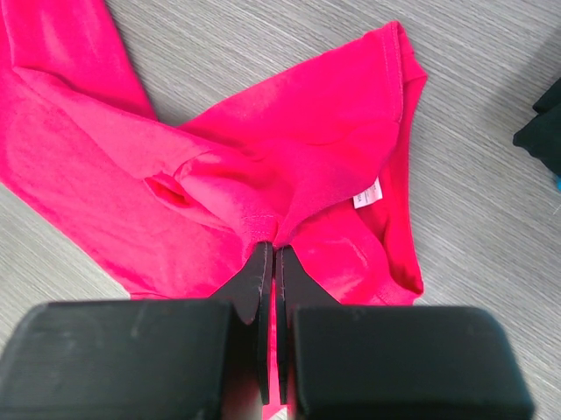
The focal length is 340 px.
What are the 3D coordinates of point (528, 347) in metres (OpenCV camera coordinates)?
(0.200, 0.112, 0.275)

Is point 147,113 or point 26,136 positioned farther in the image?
point 26,136

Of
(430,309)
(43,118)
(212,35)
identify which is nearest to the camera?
(430,309)

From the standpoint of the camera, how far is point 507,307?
0.903ft

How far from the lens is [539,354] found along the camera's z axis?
27.4 cm

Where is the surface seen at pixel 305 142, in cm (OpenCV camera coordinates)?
(2.0, -5.7, 29.0)

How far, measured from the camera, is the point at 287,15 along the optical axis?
290 mm

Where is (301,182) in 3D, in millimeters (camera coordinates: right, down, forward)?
(15, -20, 259)

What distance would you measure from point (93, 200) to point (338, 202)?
260 millimetres

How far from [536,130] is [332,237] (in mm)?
159

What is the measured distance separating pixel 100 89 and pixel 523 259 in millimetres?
402

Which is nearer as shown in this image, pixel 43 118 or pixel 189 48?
pixel 189 48

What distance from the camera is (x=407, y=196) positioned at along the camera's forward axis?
0.880 feet

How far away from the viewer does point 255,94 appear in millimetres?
301

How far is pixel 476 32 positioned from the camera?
258mm

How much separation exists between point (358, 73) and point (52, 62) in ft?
0.972

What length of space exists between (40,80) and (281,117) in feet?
0.784

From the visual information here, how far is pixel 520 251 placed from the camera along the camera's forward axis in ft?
0.879

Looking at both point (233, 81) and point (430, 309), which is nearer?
point (430, 309)

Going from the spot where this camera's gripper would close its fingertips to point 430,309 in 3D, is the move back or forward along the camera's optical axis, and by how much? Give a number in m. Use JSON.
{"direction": "back", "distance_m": 0.115}

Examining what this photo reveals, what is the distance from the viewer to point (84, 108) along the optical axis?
1.020ft

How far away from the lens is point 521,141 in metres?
0.213

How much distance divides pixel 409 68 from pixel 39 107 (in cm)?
37.0

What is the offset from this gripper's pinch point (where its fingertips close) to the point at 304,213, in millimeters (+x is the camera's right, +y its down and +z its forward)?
(18, -16, 86)

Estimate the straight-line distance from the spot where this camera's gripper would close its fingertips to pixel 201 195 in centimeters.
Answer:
13.8

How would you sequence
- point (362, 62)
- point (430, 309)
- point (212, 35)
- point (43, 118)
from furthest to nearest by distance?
point (43, 118) → point (212, 35) → point (362, 62) → point (430, 309)

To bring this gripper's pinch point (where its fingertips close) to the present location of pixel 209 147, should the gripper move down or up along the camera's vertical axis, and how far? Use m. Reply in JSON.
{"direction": "up", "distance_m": 0.068}
